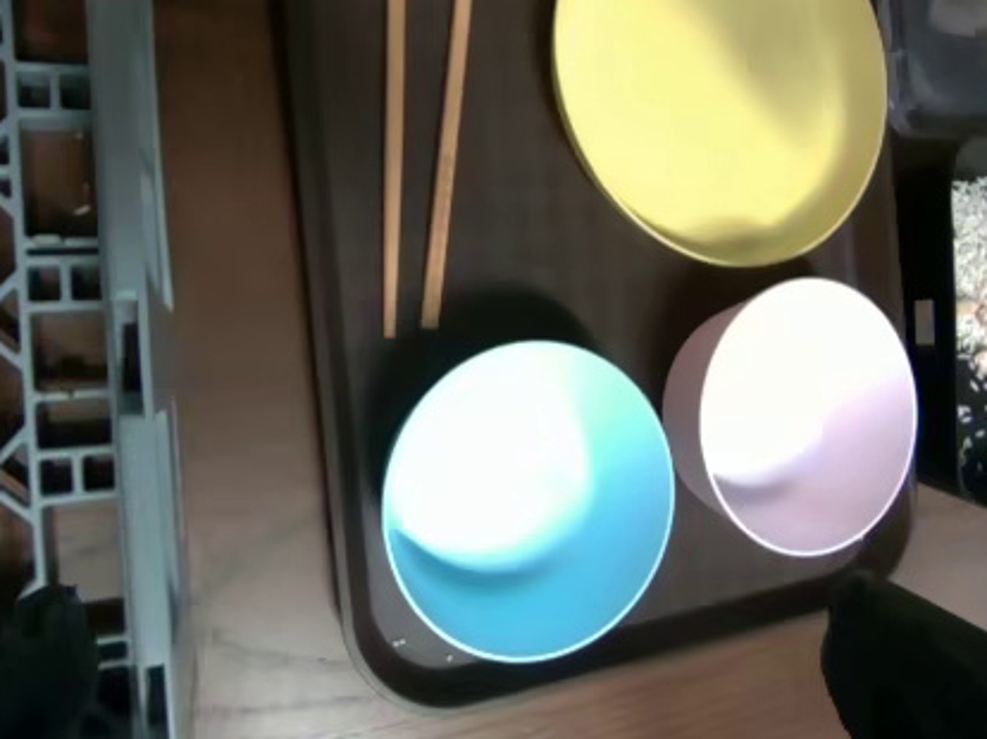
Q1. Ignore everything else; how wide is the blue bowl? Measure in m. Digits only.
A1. 0.116

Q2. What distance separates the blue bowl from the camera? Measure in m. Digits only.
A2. 0.334

